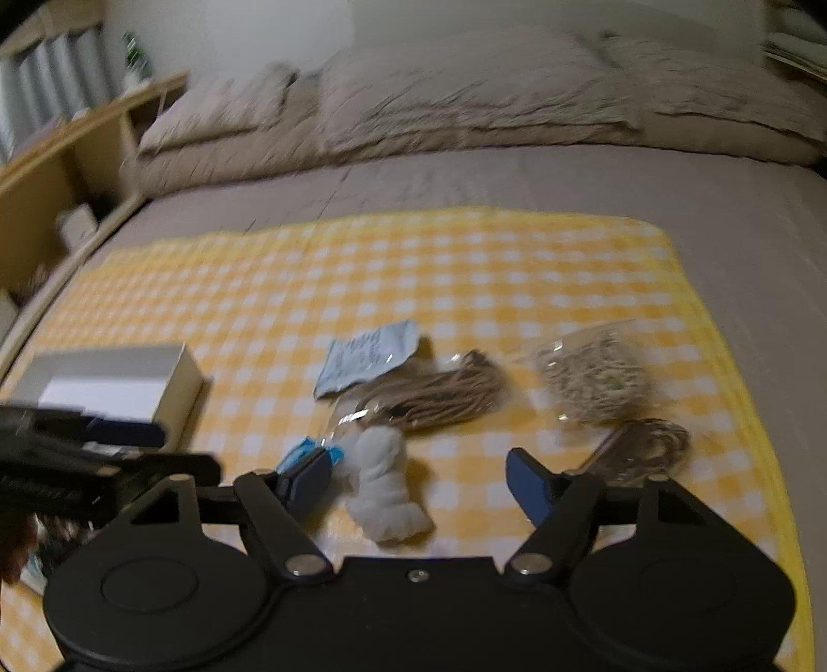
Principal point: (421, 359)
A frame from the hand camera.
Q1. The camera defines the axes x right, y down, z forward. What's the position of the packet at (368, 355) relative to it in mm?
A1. -44, -2, 302

